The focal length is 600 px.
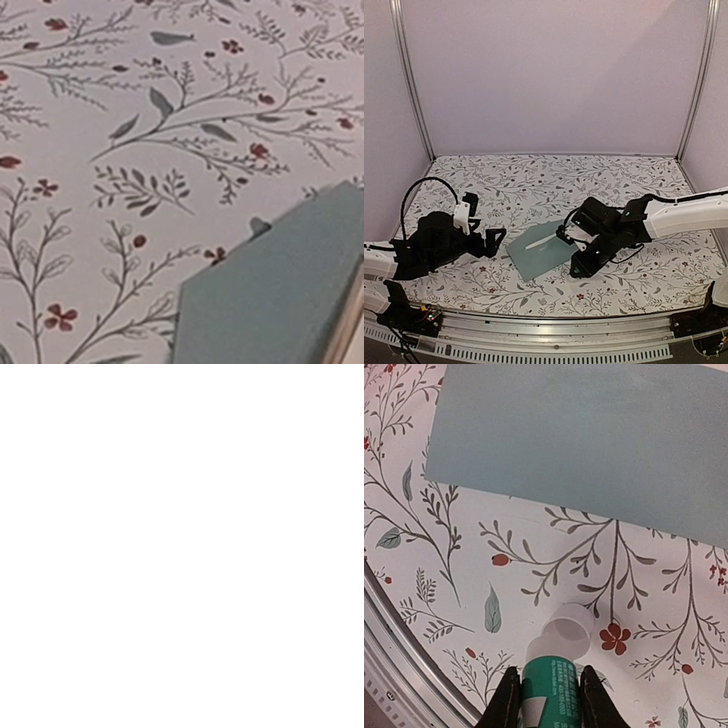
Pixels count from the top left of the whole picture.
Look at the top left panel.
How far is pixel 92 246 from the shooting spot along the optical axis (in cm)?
28.0

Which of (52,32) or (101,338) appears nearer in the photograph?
(101,338)

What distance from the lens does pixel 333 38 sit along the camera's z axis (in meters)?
0.476

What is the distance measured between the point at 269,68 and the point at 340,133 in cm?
7.4

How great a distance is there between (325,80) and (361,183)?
0.103 m

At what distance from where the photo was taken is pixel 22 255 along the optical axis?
0.268m

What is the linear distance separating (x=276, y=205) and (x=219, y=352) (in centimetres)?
10.2

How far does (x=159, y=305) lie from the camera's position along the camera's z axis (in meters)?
0.265

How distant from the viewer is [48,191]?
0.976 ft

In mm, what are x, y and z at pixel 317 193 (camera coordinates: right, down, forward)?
(77, 6, 339)

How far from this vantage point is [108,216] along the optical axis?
295 millimetres

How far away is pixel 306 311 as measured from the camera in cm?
27.5

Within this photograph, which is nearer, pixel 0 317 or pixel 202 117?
pixel 0 317

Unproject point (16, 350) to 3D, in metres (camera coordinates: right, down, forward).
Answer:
(-0.068, 0.069, 0.235)

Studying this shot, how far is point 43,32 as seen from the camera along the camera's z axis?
15.53 inches

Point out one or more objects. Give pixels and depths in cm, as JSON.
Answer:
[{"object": "cream paper letter", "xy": [338, 361], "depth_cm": 24.5}]

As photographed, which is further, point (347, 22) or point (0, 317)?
point (347, 22)

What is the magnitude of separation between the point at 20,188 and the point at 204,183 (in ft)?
0.321
